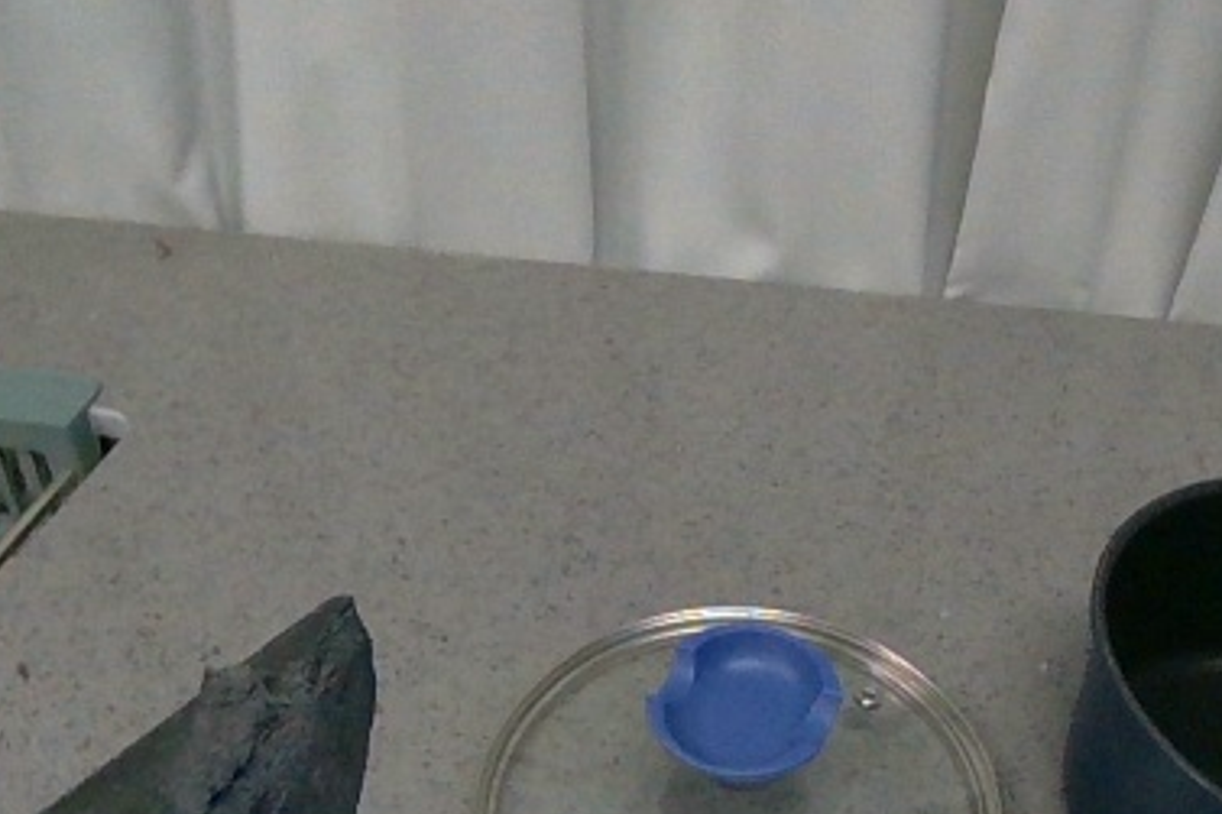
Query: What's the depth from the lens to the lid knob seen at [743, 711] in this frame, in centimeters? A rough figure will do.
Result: About 40 cm from the camera.
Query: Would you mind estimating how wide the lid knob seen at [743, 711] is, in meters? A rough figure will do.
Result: I'd estimate 0.05 m.
